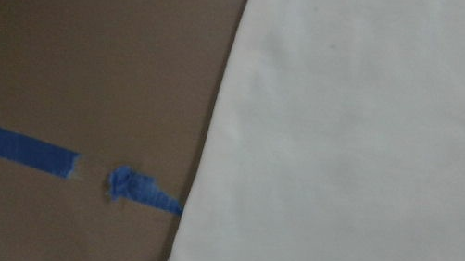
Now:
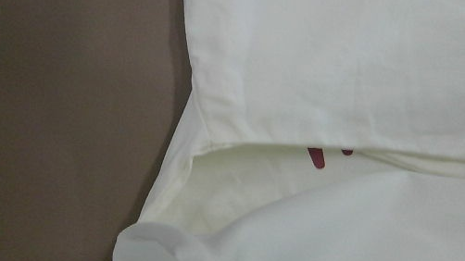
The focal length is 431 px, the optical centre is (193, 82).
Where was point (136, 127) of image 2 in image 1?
out of view
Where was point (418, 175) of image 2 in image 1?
out of view
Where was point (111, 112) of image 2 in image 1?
out of view
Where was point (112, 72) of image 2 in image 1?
out of view
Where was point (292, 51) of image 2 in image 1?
out of view
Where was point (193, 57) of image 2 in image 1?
out of view
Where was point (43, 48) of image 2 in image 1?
out of view
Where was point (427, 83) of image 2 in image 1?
out of view
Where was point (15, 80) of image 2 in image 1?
out of view
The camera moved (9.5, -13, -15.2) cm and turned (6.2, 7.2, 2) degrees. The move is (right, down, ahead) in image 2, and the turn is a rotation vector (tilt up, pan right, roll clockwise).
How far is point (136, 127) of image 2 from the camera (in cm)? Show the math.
Match in image 1: out of view, so can't triangulate
Depth: about 33.0 cm
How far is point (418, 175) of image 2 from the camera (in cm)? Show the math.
Match in image 1: out of view, so can't triangulate
Depth: about 35.8 cm
